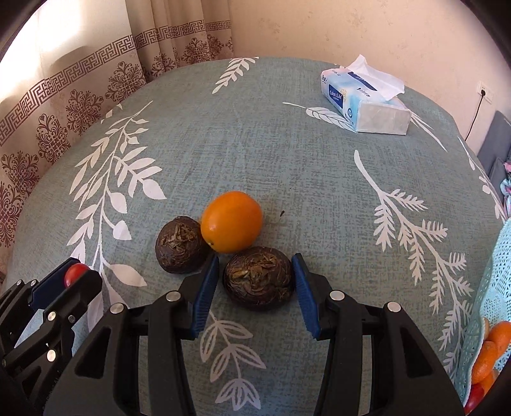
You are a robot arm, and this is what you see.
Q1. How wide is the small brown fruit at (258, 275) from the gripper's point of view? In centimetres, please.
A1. 3.9

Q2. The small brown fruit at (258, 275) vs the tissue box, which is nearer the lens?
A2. small brown fruit

